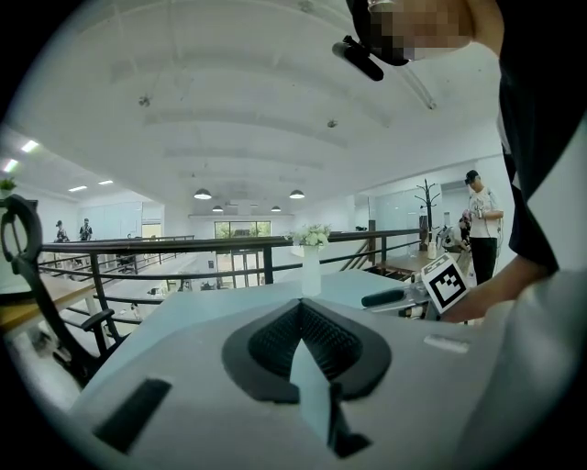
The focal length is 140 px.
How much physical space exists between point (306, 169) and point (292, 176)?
73.8 centimetres

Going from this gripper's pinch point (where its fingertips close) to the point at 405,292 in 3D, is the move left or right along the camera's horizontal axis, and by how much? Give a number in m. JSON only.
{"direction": "right", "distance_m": 0.217}

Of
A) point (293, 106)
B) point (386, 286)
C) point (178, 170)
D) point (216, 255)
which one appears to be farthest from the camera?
point (216, 255)

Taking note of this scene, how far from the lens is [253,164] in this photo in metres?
4.365

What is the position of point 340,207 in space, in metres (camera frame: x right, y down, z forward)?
(1.537, -0.878, 4.686)

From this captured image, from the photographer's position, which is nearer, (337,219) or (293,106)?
(293,106)

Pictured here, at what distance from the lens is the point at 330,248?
3.187 m

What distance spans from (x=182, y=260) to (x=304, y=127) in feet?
20.266

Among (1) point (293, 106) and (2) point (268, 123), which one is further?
(2) point (268, 123)

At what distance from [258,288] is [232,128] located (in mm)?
3805

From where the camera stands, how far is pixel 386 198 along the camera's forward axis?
4.486 metres

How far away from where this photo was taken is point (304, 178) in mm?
5525

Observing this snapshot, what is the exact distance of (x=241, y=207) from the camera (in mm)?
5844

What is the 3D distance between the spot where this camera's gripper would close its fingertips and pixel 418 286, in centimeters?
24.3

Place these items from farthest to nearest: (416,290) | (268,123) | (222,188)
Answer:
(222,188) > (268,123) > (416,290)

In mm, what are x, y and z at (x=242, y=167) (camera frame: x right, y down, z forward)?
(-1908, -2308, 4435)

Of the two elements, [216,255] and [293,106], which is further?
[216,255]

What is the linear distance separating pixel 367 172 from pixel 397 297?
4240 mm

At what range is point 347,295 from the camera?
0.607m

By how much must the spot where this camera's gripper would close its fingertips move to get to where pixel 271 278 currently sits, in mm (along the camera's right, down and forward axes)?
(-195, 278, 857)

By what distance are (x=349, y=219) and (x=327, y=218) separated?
38.49 inches

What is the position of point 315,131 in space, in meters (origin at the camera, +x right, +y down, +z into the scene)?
(0.501, -2.653, 3.140)

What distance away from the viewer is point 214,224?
19.178ft

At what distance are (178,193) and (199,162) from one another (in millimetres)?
1732

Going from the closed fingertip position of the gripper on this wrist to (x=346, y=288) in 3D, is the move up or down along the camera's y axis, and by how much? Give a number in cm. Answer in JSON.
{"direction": "down", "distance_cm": 24.3}

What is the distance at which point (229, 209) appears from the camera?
602.6cm

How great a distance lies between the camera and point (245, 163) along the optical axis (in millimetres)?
4263
